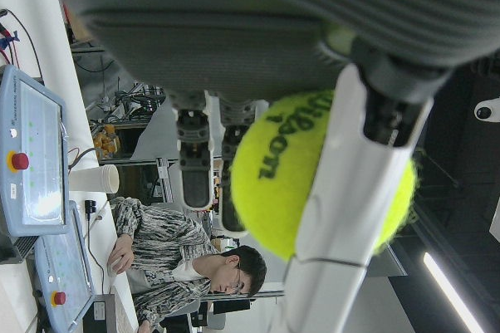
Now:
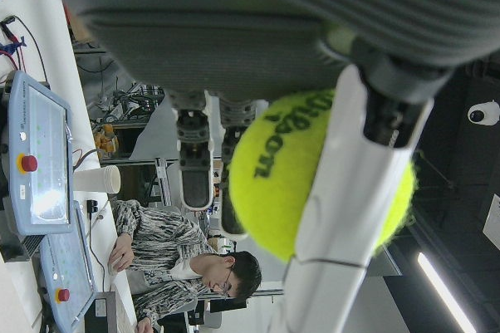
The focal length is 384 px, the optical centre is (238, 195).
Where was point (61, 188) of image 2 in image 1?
[56, 188]
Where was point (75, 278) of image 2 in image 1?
[72, 280]
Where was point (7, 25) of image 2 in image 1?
out of view
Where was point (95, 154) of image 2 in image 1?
[93, 153]
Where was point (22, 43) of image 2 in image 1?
[15, 38]
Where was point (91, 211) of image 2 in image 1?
[90, 211]
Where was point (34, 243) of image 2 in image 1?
[27, 245]
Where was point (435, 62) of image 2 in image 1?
on the gripper
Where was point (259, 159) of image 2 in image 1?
moved
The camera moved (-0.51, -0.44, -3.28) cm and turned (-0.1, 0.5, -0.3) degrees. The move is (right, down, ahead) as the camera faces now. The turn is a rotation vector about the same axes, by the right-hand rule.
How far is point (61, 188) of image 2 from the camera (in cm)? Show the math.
Match in image 1: (56, 188)
Lens distortion: small
Without the rotation = (56, 188) rotated by (0.1, -0.5, 0.3) degrees = (52, 186)
Disparity in x = 52 - 61 = -9 px, too small to triangulate
Depth ≈ 83.1 cm
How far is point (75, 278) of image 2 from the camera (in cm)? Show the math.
Match in image 1: (72, 280)
Lens distortion: small
Without the rotation = (72, 280) rotated by (0.1, -0.5, 0.3) degrees = (68, 279)
Disparity in x = 68 - 75 = -7 px, too small to triangulate
Depth ≈ 100.0 cm
